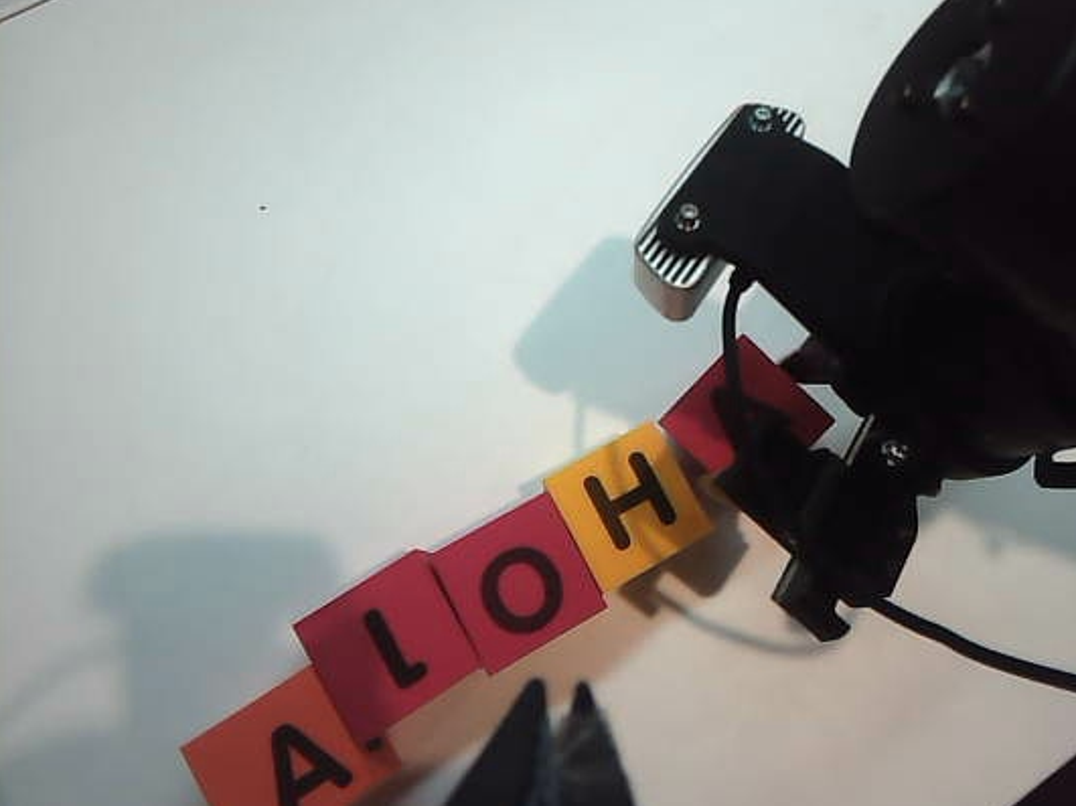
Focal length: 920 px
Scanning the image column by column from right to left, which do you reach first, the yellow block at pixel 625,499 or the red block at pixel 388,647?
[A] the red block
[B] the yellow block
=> B
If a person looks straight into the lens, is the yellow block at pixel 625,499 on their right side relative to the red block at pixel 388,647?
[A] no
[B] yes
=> A
